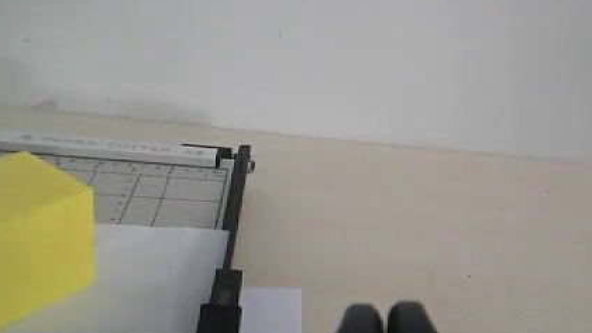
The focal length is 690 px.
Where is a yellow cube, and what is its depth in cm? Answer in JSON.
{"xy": [17, 216], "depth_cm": 33.9}
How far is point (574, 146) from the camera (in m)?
0.720
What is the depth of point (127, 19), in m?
0.629
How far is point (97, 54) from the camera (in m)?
0.643
